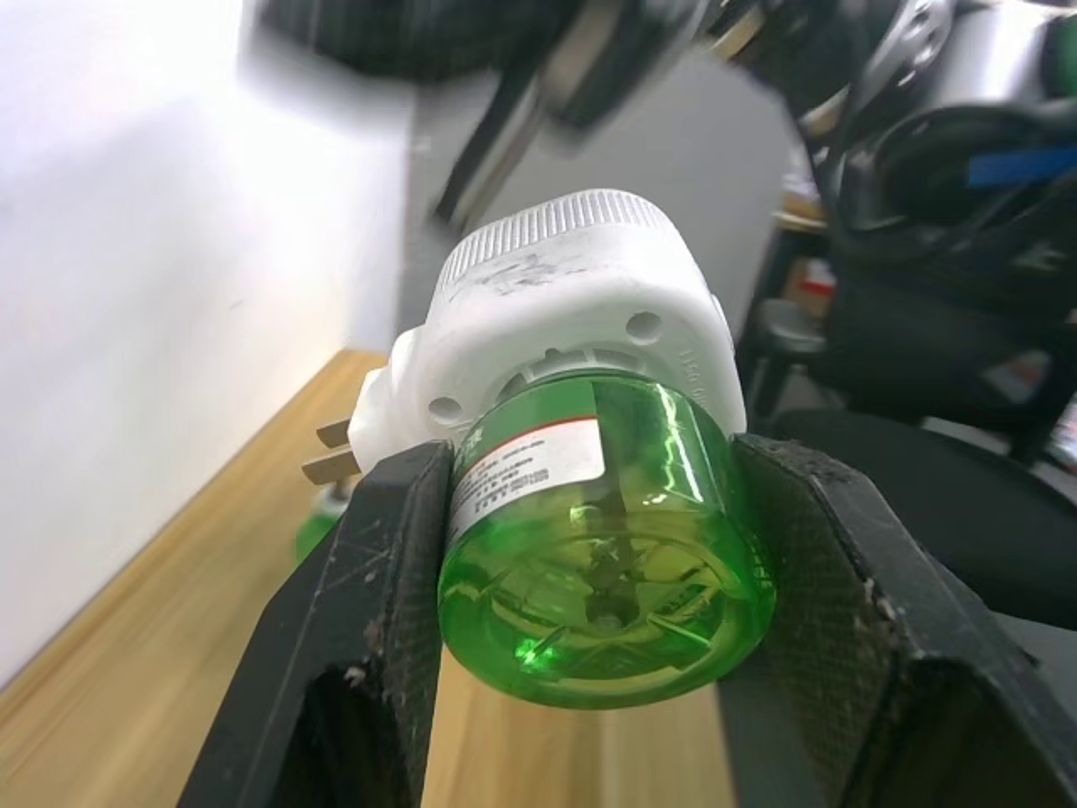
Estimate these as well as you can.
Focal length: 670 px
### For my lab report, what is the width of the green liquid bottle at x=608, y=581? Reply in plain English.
The green liquid bottle at x=608, y=581 has a width of 3.8 cm.

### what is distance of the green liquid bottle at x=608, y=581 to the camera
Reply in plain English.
The camera is separated from the green liquid bottle at x=608, y=581 by 7.8 cm.

